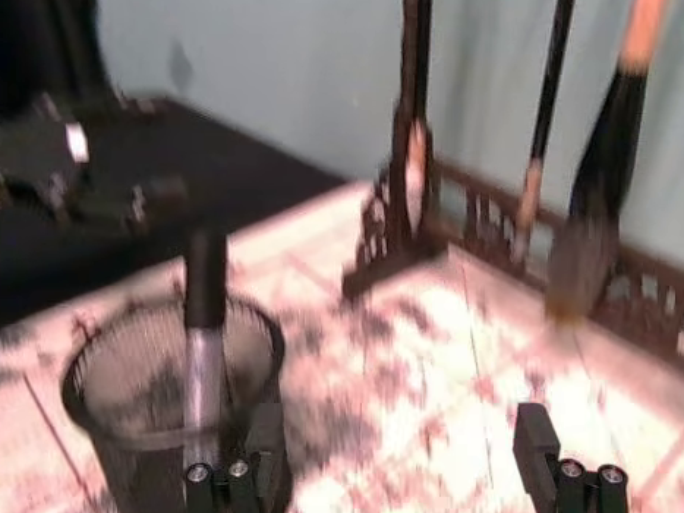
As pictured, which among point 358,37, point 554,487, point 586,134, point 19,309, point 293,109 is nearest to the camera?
point 554,487

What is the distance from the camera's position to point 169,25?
0.823m

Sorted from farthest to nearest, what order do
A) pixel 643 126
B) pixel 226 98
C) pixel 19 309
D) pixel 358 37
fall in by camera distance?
pixel 226 98 → pixel 358 37 → pixel 19 309 → pixel 643 126

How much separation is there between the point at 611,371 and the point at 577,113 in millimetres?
187

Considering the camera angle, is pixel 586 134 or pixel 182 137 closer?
pixel 586 134

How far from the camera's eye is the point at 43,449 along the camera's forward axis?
14.49 inches

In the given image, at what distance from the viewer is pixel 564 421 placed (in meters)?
0.375

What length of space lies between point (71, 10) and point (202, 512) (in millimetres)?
939

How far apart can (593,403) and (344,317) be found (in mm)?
198

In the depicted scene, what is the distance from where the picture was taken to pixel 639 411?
1.239 ft

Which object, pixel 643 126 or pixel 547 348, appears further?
pixel 547 348

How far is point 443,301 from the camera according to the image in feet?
1.553

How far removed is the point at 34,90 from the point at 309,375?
774mm

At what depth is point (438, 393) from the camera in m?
0.402

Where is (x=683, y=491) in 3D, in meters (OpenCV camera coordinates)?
(0.198, 0.137, 0.326)

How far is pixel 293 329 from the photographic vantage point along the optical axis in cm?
46.8

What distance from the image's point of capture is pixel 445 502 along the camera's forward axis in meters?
0.328

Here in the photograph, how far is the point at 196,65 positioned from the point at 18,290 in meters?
0.414

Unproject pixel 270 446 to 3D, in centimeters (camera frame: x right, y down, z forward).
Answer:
(-1.9, 5.0, 15.4)

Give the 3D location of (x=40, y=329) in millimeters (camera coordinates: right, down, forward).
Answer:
(-234, 56, 460)

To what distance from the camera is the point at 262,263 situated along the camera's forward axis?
537mm

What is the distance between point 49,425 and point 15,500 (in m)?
0.054

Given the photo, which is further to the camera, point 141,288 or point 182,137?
point 182,137
